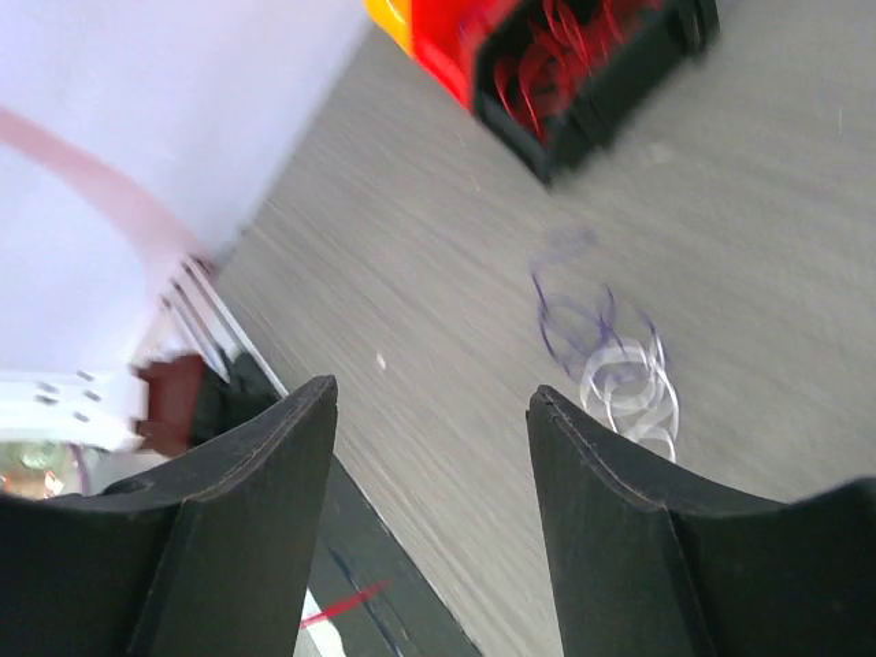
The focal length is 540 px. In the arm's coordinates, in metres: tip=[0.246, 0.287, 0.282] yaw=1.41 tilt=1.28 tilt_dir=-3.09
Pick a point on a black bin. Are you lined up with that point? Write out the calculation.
Black bin: at (676, 28)
Where the gripper would land, going straight down: (656, 465)
Gap right in the picture ≈ 0.064 m
Gap up in the picture ≈ 0.283 m
Picture right, in the arm's axes = (cos(yaw), sin(yaw)) = (cos(1.41), sin(1.41)) = (0.160, 0.987)
Picture up, in the arm's axes = (-sin(yaw), cos(yaw)) = (-0.987, 0.160)
Move = gap right × picture right + gap up × picture up = 0.064 × (0.160, 0.987) + 0.283 × (-0.987, 0.160) = (-0.269, 0.108) m
New position = tip + move = (0.246, 0.287) + (-0.269, 0.108) = (-0.023, 0.395) m
Distance to move = √((-0.269)² + 0.108²) = 0.290 m
Lined up (within 0.02 m)? 0.290 ≥ 0.02, so no
